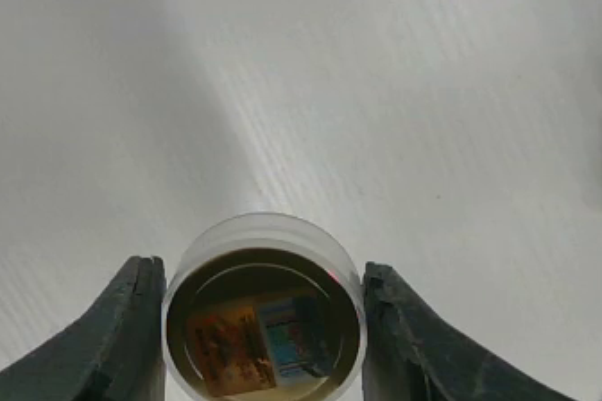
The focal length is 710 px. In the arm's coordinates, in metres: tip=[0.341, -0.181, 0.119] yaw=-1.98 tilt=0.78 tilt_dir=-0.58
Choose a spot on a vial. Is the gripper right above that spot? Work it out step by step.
Vial: at (264, 314)
Spot straight below the gripper: (267, 279)
Gap right in the picture ≈ -0.003 m
Gap up in the picture ≈ -0.003 m
Picture right, in the arm's axes = (cos(yaw), sin(yaw)) = (cos(-1.98), sin(-1.98)) = (-0.398, -0.917)
Picture up, in the arm's axes = (-sin(yaw), cos(yaw)) = (0.917, -0.398)
Move = gap right × picture right + gap up × picture up = -0.003 × (-0.398, -0.917) + (-0.003) × (0.917, -0.398) = (-0.002, 0.004) m
Goal = tip + move = (0.341, -0.181) + (-0.002, 0.004) = (0.339, -0.177) m
Length of the move = √((-0.002)² + 0.004²) = 0.004 m
Lined up (within 0.02 m)? 0.004 < 0.02, so yes
